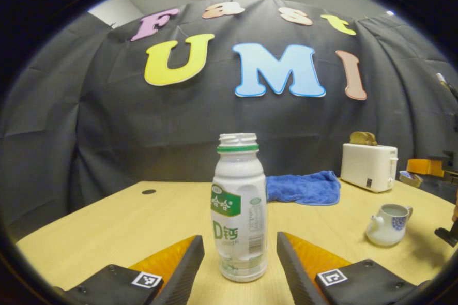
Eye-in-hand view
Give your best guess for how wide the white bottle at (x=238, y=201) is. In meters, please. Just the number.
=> 0.054
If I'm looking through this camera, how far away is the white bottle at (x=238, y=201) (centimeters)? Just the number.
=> 14.4
